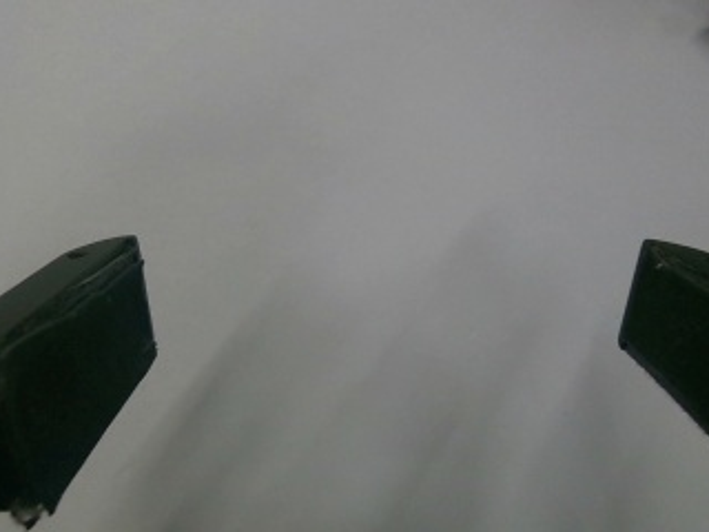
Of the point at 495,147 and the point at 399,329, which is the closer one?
the point at 399,329

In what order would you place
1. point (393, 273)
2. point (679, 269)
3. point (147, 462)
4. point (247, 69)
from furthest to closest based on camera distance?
point (247, 69) > point (393, 273) > point (147, 462) > point (679, 269)

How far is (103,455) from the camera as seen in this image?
11.8 centimetres

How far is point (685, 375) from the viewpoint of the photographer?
76 millimetres

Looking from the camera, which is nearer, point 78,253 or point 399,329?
point 78,253

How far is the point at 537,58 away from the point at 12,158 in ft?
0.587

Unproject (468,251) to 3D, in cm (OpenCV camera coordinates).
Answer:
(3.4, -0.4, 14.4)

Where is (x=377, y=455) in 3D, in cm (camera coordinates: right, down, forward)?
(0.6, 4.8, 12.1)

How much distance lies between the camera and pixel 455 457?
0.400 feet

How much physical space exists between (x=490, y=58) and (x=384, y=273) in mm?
92

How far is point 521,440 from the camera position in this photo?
12.4 cm

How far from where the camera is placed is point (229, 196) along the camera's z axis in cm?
14.7

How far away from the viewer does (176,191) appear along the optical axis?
147 mm

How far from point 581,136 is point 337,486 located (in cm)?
13.4

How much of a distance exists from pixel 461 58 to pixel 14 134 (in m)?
0.151

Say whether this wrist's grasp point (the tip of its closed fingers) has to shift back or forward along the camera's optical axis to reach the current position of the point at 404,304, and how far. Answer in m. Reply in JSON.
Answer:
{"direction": "forward", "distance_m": 0.025}

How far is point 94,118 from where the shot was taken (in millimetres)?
156

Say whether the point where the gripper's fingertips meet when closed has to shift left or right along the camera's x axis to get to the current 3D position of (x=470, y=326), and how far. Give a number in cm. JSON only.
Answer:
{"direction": "right", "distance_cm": 2.3}

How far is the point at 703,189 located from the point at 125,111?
19.1 centimetres

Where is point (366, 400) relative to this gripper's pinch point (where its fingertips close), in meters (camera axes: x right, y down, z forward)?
(-0.007, 0.033, 0.015)

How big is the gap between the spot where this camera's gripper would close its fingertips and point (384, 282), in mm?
28

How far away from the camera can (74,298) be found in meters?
0.070

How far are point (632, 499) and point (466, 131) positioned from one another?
0.380 ft

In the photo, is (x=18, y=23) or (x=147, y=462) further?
(x=18, y=23)

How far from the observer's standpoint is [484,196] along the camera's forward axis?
0.151 m

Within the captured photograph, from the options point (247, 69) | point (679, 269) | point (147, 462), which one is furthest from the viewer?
point (247, 69)

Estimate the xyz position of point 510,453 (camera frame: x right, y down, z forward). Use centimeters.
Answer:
(4.0, 4.8, 12.3)
